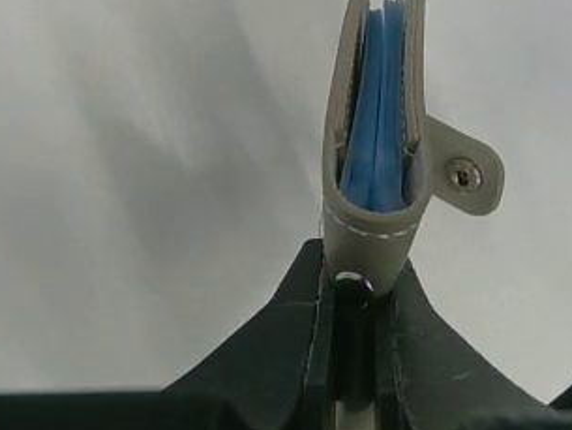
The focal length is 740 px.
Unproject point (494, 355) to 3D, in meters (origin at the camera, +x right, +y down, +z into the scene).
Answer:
(0.083, 0.056, 0.290)

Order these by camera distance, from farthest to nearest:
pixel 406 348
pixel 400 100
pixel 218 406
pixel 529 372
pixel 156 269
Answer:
pixel 529 372 > pixel 156 269 > pixel 400 100 > pixel 406 348 > pixel 218 406

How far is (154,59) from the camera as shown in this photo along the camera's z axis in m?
0.236

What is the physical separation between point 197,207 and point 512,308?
0.140 metres

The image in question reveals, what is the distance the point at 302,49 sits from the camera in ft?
0.854

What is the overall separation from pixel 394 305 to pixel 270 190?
0.145 m

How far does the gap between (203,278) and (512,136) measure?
0.486ft

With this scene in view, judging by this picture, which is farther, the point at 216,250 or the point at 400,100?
the point at 216,250

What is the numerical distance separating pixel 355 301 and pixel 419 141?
0.027 meters

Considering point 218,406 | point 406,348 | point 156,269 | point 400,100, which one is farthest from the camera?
point 156,269

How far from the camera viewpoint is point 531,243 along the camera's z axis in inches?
11.92

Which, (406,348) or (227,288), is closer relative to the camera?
(406,348)

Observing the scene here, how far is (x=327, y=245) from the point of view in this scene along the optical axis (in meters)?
0.114

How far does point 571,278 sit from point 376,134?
0.746 feet

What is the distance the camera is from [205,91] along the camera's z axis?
24.2cm

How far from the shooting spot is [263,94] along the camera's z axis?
0.252 m

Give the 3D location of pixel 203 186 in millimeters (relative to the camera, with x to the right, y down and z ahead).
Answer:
(-26, -9, 240)

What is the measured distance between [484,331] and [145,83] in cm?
16.1

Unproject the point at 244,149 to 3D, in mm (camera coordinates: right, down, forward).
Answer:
(-13, -22, 247)

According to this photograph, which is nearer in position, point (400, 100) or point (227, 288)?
point (400, 100)

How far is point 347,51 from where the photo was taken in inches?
5.32

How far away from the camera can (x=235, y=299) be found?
24.2 cm

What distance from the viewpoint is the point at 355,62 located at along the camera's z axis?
0.134 meters
